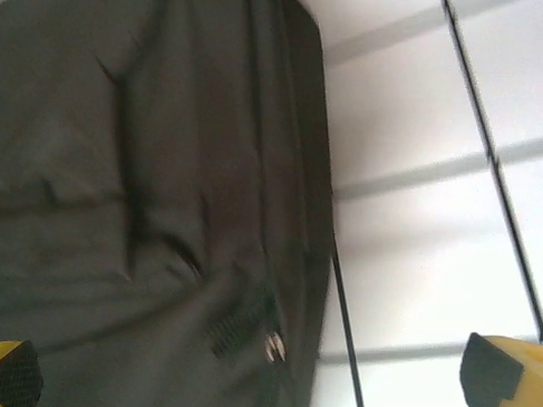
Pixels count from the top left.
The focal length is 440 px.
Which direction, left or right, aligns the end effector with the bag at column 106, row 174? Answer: Going by the photo, left.
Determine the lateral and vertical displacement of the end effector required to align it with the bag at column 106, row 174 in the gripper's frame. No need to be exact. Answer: It's 8 centimeters to the left and 3 centimeters down in the gripper's frame.
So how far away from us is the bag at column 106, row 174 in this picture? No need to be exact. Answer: The depth is 25 centimeters.
